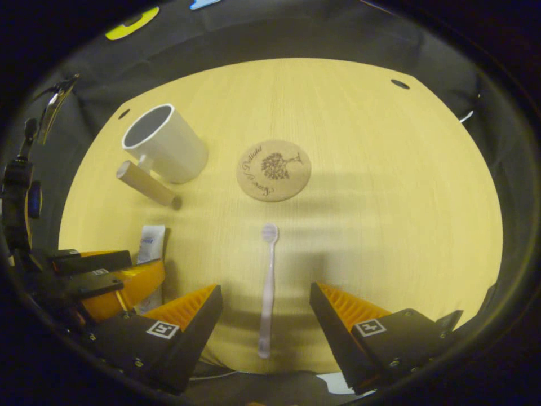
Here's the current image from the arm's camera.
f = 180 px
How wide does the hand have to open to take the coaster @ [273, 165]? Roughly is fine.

89 mm

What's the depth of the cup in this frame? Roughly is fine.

147 mm

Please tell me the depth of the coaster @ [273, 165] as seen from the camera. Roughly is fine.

213 mm

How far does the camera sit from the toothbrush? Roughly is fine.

187 mm

